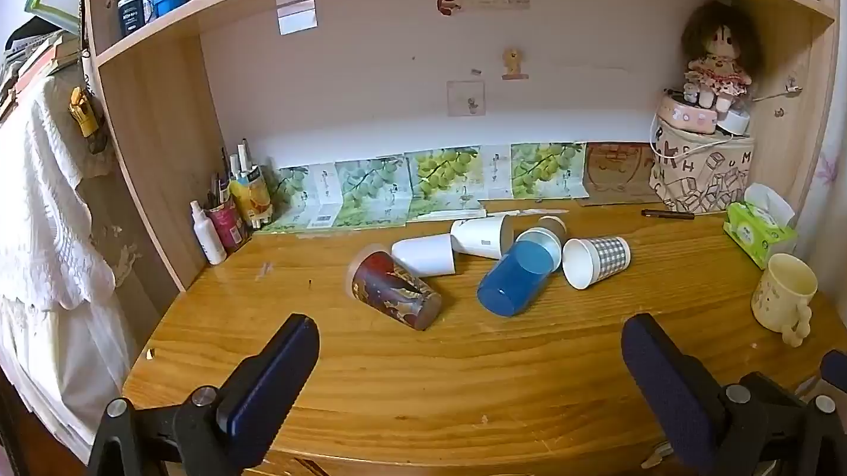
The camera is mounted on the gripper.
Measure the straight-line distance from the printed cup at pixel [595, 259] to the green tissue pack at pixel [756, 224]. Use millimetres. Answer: 326 millimetres
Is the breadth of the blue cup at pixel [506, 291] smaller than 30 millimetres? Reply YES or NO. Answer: NO
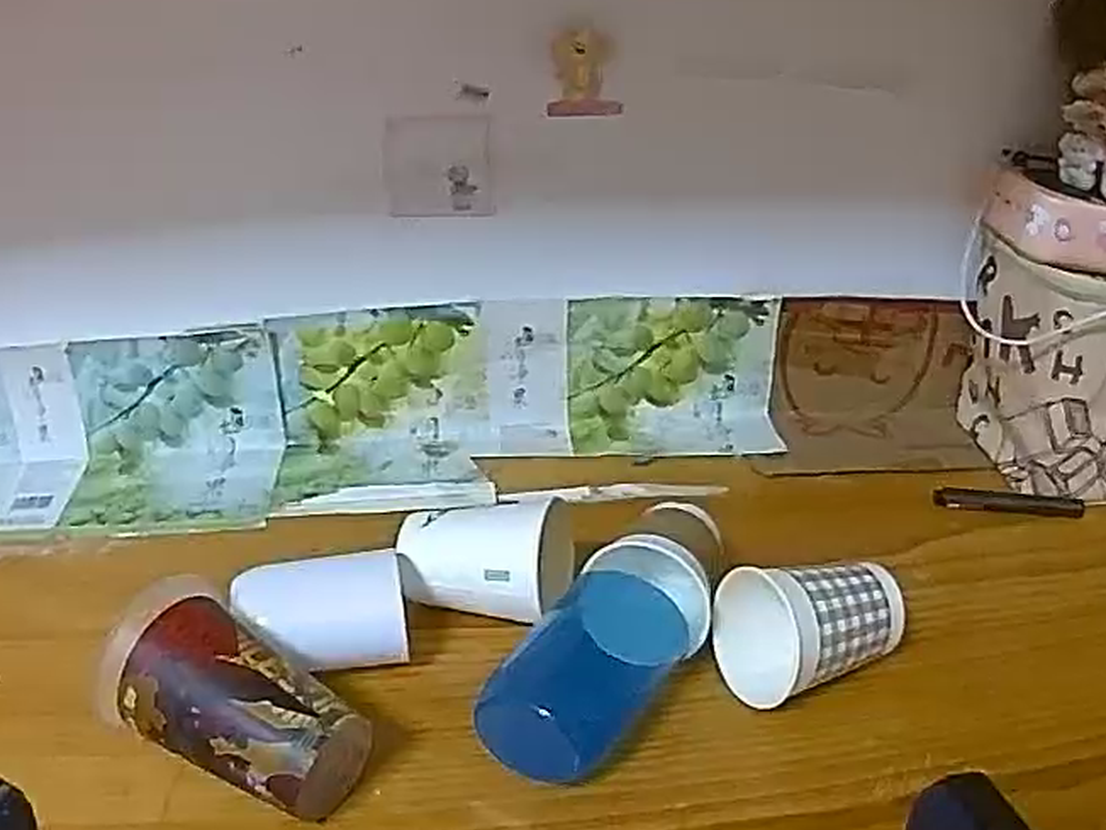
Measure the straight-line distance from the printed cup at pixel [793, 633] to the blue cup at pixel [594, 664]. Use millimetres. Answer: 97 millimetres
